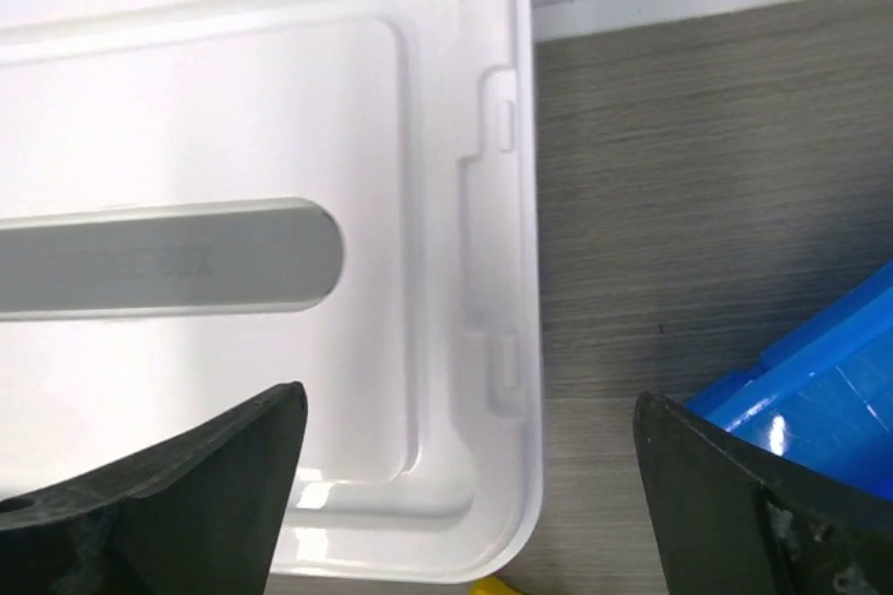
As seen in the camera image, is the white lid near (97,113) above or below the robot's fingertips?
above

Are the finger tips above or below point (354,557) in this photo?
above

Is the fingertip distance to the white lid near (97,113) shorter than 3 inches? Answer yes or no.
no

